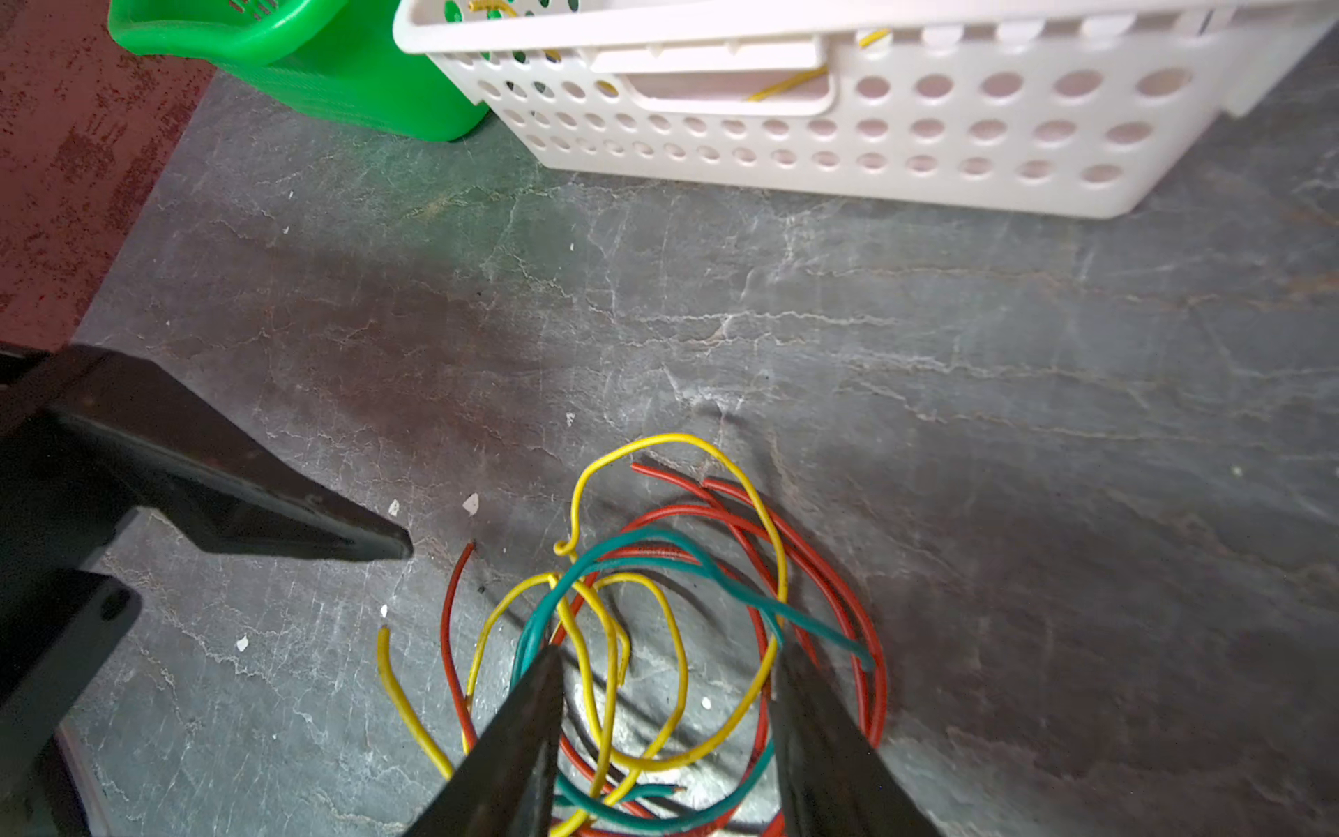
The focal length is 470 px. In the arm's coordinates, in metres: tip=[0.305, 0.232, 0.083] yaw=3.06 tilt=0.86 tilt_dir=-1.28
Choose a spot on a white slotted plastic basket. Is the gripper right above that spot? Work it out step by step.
White slotted plastic basket: pixel (1034, 106)
Spot straight below the gripper: (745, 639)
Offset right in the image ≈ 0.090 m
Offset up in the image ≈ 0.121 m
Image right, in the arm's axes = (cos(yaw), sin(yaw)) = (cos(3.06), sin(3.06)) = (-0.997, 0.082)
Image up, in the arm's axes = (-sin(yaw), cos(yaw)) = (-0.082, -0.997)
Move = offset right × image right + offset up × image up = 0.090 × (-0.997, 0.082) + 0.121 × (-0.082, -0.997) = (-0.100, -0.113) m
New position = tip + move = (0.305, 0.232) + (-0.100, -0.113) = (0.205, 0.119) m
Distance to move = √((-0.100)² + (-0.113)²) = 0.151 m
Lined up (within 0.02 m)? 0.151 ≥ 0.02, so no
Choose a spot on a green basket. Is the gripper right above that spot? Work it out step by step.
Green basket: pixel (314, 54)
Spot straight below the gripper: (745, 639)
Offset right in the image ≈ -0.154 m
Offset up in the image ≈ 0.213 m
Image right, in the arm's axes = (cos(yaw), sin(yaw)) = (cos(3.06), sin(3.06)) = (-0.997, 0.082)
Image up, in the arm's axes = (-sin(yaw), cos(yaw)) = (-0.082, -0.997)
Move = offset right × image right + offset up × image up = -0.154 × (-0.997, 0.082) + 0.213 × (-0.082, -0.997) = (0.136, -0.225) m
New position = tip + move = (0.305, 0.232) + (0.136, -0.225) = (0.441, 0.007) m
Distance to move = √(0.136² + (-0.225)²) = 0.263 m
Lined up (within 0.02 m)? 0.263 ≥ 0.02, so no
